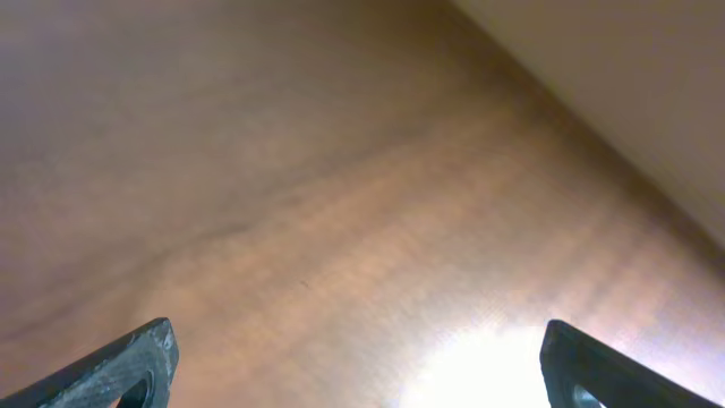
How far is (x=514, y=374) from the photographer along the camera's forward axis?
30.1 cm

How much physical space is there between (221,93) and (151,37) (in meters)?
0.106

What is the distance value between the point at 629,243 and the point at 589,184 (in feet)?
0.248

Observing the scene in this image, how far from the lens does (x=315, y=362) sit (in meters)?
0.274

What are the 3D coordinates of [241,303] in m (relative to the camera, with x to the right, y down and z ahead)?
(-0.090, 0.077, 0.283)

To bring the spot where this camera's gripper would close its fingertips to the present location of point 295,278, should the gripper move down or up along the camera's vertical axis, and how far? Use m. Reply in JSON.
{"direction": "down", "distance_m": 0.027}

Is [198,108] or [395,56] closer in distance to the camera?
[198,108]

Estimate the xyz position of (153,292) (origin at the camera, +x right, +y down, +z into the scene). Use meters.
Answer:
(-0.154, 0.067, 0.273)

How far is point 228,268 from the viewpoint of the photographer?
0.293 m

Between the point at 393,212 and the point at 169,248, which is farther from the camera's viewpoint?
the point at 393,212

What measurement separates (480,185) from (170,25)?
38.3cm

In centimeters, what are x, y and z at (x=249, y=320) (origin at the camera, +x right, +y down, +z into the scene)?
(-8.3, 8.9, 27.8)

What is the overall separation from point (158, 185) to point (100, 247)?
6.5cm

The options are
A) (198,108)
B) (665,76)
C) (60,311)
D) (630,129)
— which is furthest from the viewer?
(630,129)

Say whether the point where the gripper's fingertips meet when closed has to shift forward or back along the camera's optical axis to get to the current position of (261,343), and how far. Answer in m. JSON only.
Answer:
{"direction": "forward", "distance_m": 0.177}

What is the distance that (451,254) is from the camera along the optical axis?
34.1 cm

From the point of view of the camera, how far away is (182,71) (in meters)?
0.378

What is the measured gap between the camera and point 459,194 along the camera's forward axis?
0.376m

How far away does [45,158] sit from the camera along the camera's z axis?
0.306 metres

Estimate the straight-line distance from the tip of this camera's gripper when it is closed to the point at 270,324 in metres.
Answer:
0.205

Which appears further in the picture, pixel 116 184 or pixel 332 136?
pixel 332 136

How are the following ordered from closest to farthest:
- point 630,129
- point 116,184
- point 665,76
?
point 116,184 → point 665,76 → point 630,129

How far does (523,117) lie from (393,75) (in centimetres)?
17.0

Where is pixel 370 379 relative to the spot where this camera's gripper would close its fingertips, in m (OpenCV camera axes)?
(0.009, 0.098, 0.182)

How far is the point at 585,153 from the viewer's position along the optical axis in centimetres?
44.7

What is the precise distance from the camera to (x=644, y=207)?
0.424m

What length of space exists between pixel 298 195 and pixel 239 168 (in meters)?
0.060
